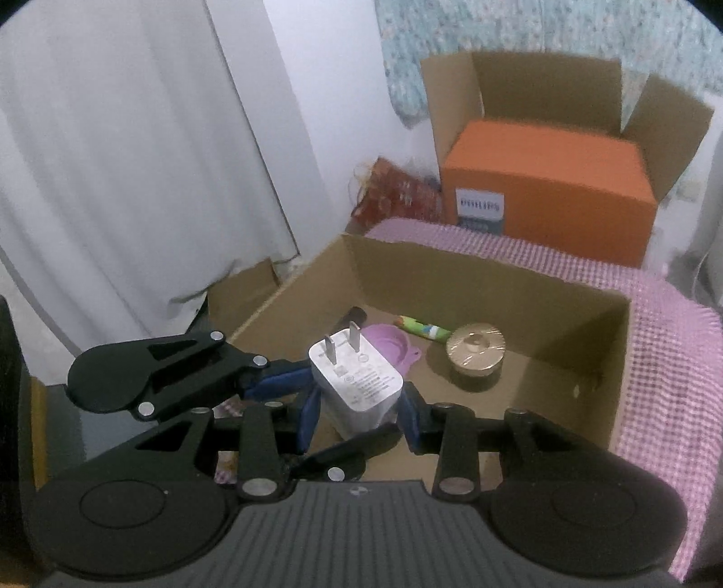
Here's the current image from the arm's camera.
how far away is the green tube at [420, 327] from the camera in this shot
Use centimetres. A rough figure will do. Maybe 36 centimetres.
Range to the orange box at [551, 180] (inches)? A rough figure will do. Roughly 18 inches.
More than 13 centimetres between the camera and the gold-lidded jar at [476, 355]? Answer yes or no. Yes
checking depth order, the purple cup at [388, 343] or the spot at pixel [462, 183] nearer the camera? The purple cup at [388, 343] is nearer the lens.
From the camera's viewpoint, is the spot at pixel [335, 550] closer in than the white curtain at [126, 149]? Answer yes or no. Yes
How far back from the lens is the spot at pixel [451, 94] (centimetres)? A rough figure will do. The spot at pixel [451, 94] sits about 57 centimetres away.
